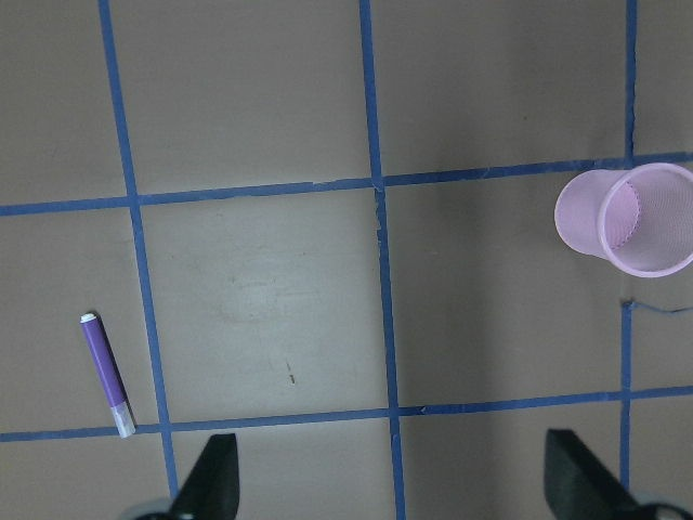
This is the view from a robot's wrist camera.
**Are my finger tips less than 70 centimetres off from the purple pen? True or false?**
True

